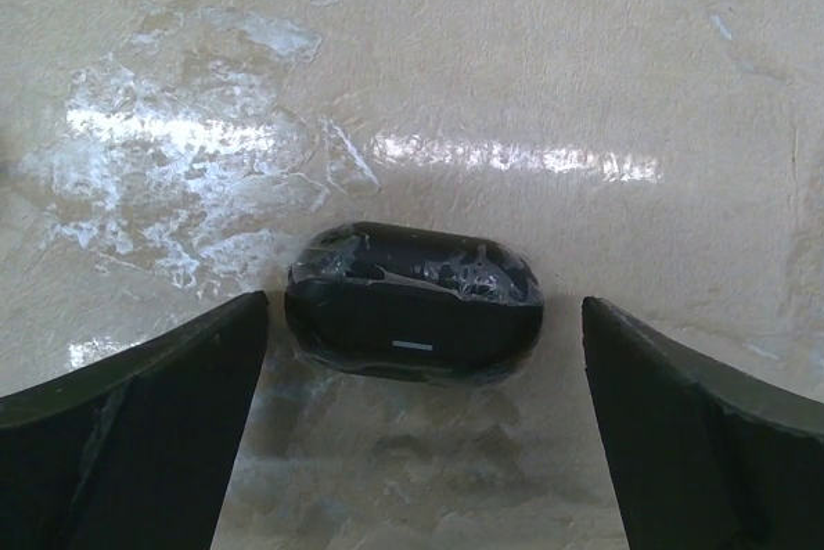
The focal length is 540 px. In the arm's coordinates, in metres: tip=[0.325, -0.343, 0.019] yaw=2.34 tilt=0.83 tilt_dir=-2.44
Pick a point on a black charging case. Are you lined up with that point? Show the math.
Black charging case: at (392, 301)
Where the gripper would land if it went straight down: (422, 311)
Error right in the picture ≈ -0.008 m
Error up in the picture ≈ 0.005 m
Picture right, in the arm's axes = (cos(yaw), sin(yaw)) = (cos(2.34), sin(2.34)) = (-0.696, 0.718)
Picture up, in the arm's axes = (-sin(yaw), cos(yaw)) = (-0.718, -0.696)
Move = error right × picture right + error up × picture up = -0.008 × (-0.696, 0.718) + 0.005 × (-0.718, -0.696) = (0.002, -0.009) m
New position = tip + move = (0.325, -0.343) + (0.002, -0.009) = (0.327, -0.352) m
Length of the move = √(0.002² + (-0.009)²) = 0.009 m
Lined up (within 0.02 m)? 0.009 < 0.02, so yes
